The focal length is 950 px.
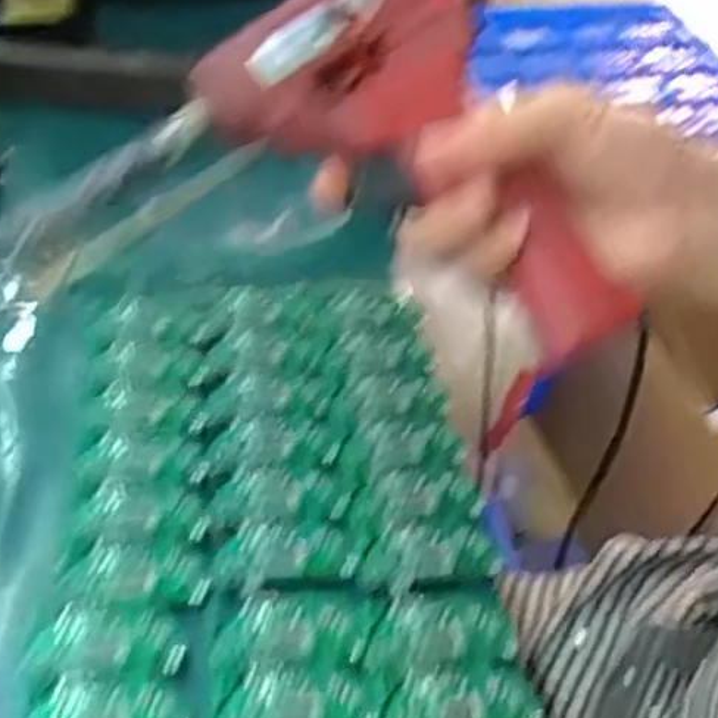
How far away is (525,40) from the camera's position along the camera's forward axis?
1.327 meters

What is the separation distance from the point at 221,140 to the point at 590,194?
121 mm

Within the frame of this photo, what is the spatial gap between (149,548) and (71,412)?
0.243 ft

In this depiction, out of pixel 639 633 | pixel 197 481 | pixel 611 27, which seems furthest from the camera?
pixel 611 27

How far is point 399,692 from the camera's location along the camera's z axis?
294 millimetres

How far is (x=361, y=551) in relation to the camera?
0.330 meters

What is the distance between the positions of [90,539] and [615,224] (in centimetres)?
20.4

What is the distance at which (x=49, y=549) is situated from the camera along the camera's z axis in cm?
32.0

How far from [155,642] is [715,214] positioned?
9.19 inches

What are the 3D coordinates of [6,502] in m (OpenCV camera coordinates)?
(-0.126, 0.051, 0.339)

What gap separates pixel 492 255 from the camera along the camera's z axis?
11.63 inches

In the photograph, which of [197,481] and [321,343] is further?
[321,343]

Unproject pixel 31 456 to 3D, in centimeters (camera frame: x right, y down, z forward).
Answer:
(-12.2, 3.7, 35.5)

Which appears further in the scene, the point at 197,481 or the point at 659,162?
the point at 197,481

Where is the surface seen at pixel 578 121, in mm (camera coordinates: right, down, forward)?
(71, -76, 302)

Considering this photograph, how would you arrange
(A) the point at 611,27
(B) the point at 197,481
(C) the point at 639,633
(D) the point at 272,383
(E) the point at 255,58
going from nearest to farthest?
(E) the point at 255,58, (B) the point at 197,481, (D) the point at 272,383, (C) the point at 639,633, (A) the point at 611,27

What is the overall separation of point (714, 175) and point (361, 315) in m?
0.156

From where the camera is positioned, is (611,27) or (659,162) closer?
(659,162)

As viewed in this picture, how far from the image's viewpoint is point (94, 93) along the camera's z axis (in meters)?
0.508

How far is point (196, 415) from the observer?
367 millimetres

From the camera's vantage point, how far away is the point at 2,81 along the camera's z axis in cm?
50.8

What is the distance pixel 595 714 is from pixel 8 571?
0.252m

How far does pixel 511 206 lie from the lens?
29.1 centimetres
